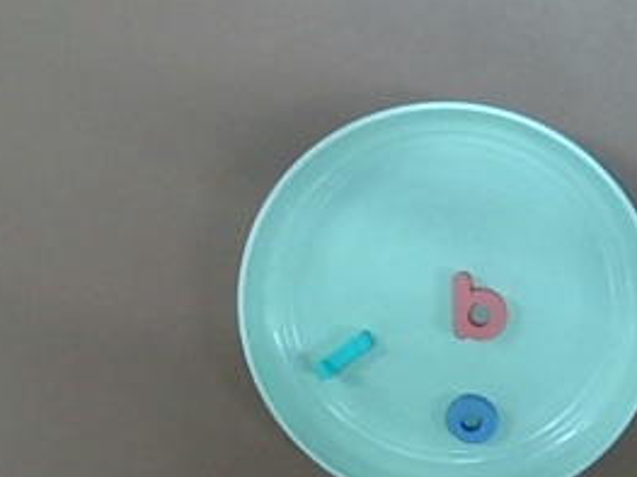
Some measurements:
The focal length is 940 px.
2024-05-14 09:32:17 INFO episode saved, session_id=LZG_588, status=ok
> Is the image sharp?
No, it looks a little soft and low in resolution.
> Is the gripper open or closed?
The gripper isn't visible in this photo, so I can't tell.
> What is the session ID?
LZG_588
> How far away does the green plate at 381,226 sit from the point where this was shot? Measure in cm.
Measured from the camera, the green plate at 381,226 is 45.4 cm away.
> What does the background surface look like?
It is a plain, grey-brown surface.
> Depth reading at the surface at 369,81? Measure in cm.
The surface at 369,81 sits 44.6 cm from the camera.
